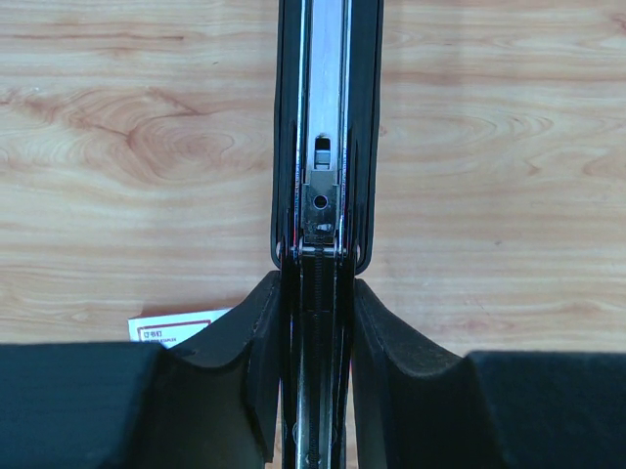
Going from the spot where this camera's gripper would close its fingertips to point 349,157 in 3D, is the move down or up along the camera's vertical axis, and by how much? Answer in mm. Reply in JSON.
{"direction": "up", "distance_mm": 43}

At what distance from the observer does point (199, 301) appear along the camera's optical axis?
22.5cm

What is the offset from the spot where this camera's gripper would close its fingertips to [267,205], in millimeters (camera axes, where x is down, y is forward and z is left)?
(-37, 73, 29)

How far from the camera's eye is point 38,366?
1.30 inches

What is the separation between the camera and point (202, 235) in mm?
224

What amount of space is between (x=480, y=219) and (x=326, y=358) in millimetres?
141

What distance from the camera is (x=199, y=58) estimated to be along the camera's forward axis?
22.1 cm

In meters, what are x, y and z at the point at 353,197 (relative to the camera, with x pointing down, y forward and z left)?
(-0.012, 0.119, -0.011)

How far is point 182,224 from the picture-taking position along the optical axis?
0.736 feet

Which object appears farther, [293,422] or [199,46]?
[199,46]

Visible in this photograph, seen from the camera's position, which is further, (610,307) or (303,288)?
(610,307)

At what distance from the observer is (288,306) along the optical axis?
125 millimetres

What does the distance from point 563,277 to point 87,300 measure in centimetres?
28.1

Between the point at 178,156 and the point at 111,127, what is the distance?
0.04m

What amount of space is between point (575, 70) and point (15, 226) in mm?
342

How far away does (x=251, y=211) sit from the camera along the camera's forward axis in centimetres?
22.3

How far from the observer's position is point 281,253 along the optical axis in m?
0.12

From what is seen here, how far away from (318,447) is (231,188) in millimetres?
147

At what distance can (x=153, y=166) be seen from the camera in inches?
8.82

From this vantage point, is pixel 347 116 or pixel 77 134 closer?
pixel 347 116

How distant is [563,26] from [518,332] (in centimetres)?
17.7

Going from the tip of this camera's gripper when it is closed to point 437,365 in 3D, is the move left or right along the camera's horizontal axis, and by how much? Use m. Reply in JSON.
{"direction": "right", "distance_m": 0.022}

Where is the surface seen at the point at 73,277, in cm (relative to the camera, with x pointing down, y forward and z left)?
(2.4, 22.8, 14.8)

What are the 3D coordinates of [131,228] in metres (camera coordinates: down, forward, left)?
(-0.006, 0.225, 0.111)

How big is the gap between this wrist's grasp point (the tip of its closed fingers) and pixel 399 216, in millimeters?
91
